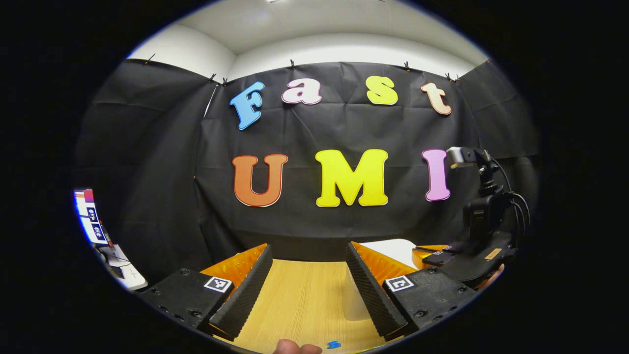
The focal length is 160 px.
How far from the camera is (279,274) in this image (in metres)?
0.524

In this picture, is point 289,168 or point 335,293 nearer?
point 335,293

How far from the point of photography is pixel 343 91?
77.2cm

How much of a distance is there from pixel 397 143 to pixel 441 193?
0.383m

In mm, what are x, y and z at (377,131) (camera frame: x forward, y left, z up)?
(745, -340, 295)

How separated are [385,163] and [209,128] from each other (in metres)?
1.057

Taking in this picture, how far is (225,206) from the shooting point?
2.562ft

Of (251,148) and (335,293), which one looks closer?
(335,293)

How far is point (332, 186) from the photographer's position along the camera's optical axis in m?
0.727

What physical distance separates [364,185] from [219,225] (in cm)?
85.2

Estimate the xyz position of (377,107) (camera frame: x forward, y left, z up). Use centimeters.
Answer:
(74.7, -36.2, 46.1)

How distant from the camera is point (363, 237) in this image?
699 millimetres

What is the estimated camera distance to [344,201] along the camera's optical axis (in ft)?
2.361

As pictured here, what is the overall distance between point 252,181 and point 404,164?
792 millimetres

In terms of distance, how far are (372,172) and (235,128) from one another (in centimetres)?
80.0

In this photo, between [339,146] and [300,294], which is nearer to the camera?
[300,294]

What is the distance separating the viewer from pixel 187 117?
2.198ft

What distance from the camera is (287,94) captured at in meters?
0.789

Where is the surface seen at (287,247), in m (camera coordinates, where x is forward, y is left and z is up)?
(0.688, 0.122, -0.366)

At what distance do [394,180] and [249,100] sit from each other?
3.216ft

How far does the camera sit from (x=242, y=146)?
78.9cm
